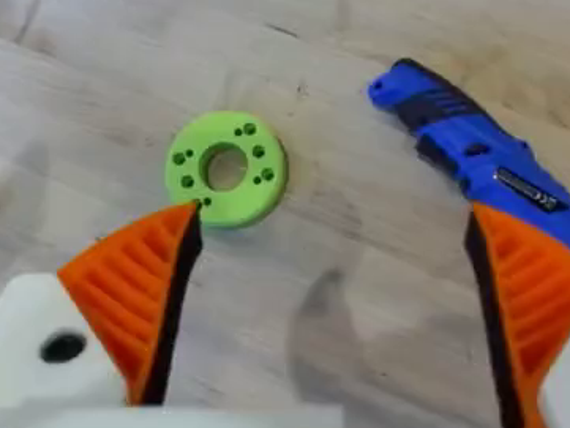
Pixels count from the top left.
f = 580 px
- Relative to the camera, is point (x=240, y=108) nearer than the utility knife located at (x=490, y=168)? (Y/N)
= N
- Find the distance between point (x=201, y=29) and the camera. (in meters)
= 0.468
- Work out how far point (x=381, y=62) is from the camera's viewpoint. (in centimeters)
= 44.2
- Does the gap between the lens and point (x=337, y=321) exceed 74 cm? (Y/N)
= N
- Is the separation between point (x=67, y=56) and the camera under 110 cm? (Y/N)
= Y
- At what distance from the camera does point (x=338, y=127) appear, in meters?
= 0.437
